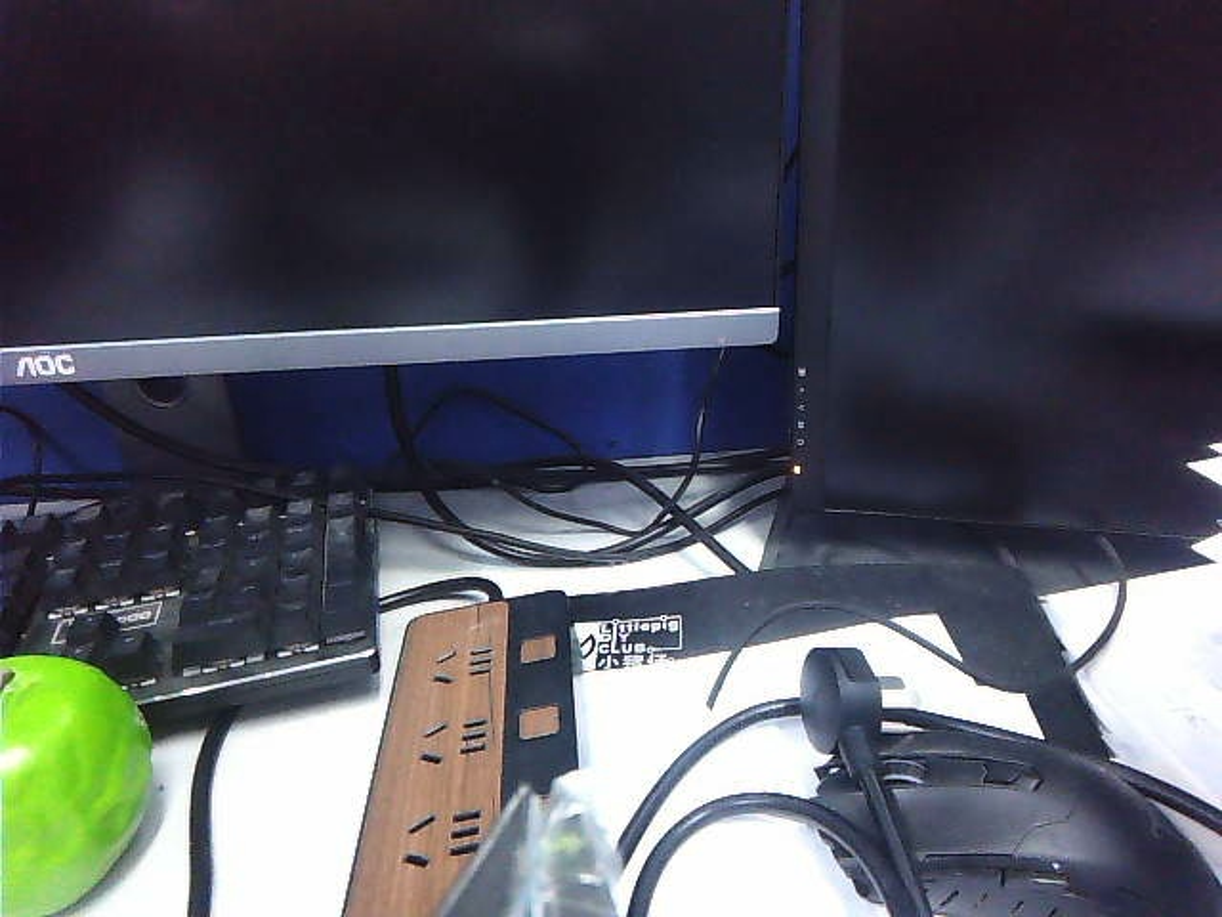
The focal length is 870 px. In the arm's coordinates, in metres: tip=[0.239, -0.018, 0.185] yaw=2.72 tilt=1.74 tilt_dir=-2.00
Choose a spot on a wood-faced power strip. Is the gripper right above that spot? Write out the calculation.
Wood-faced power strip: pixel (449, 767)
Where the gripper would land: below the picture
Gap right in the picture ≈ -0.060 m
Gap up in the picture ≈ 0.155 m
Picture right, in the arm's axes = (cos(yaw), sin(yaw)) = (cos(2.72), sin(2.72)) = (-0.912, 0.409)
Picture up, in the arm's axes = (-sin(yaw), cos(yaw)) = (-0.409, -0.912)
Move = gap right * picture right + gap up * picture up = -0.060 * (-0.912, 0.409) + 0.155 * (-0.409, -0.912) = (-0.009, -0.166) m
New position = tip + move = (0.239, -0.018) + (-0.009, -0.166) = (0.230, -0.184) m
Distance to move = sqrt((-0.009)^2 + (-0.166)^2) = 0.166 m
Lined up (within 0.02 m)? 0.166 >= 0.02, so no
